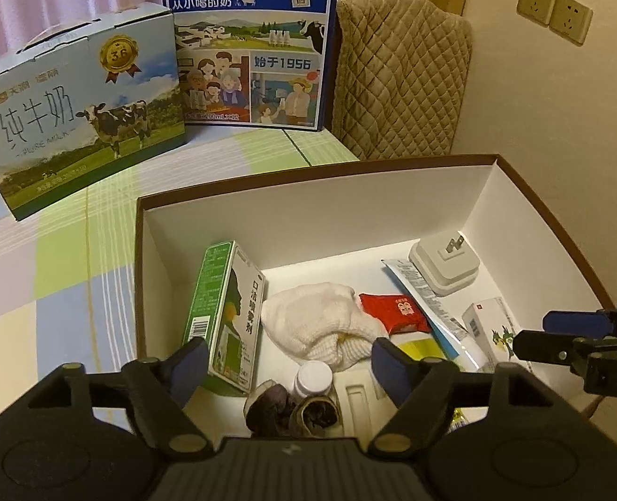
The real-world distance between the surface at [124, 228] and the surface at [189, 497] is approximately 38.1 centimetres.
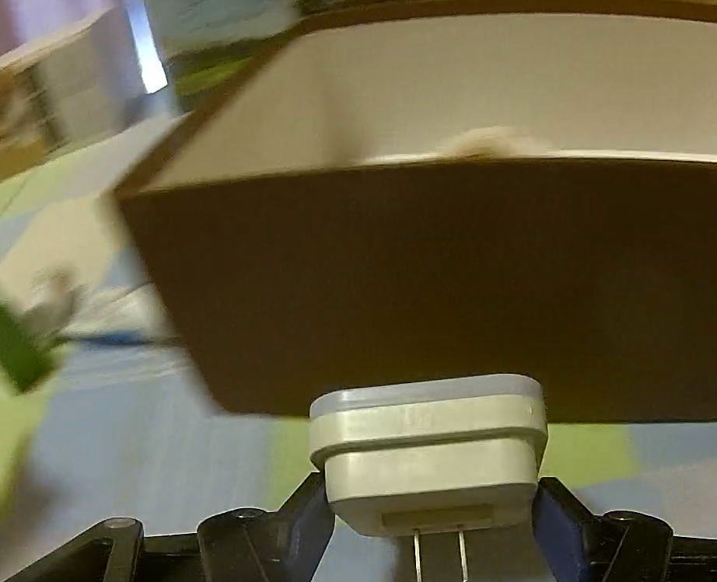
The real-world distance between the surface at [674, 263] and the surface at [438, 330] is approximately 8.4 centimetres.
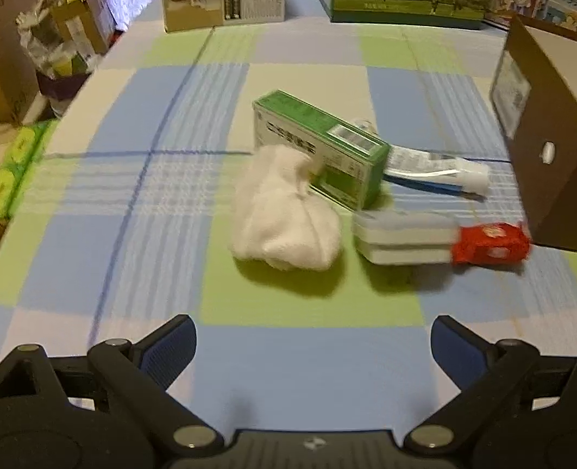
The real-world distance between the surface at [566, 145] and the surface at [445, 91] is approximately 22.8 centimetres.
